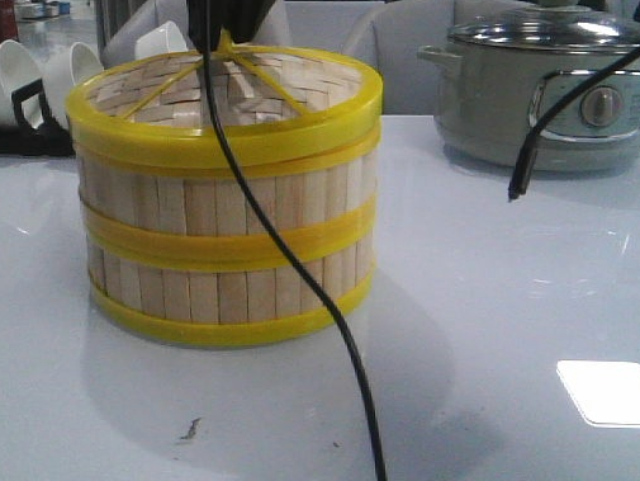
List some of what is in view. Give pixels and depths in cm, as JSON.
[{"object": "glass pot lid", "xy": [560, 19], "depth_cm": 69.8}, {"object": "grey electric cooking pot", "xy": [501, 72], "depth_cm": 65.9}]
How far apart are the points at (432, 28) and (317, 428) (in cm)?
93.3
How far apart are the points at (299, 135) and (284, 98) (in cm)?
4.0
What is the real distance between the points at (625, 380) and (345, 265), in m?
0.181
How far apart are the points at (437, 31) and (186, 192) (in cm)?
88.3
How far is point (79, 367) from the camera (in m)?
0.387
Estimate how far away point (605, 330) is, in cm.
42.0
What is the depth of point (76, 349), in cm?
40.6
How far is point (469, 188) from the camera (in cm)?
68.5
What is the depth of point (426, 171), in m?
0.723
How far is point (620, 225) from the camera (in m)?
0.579
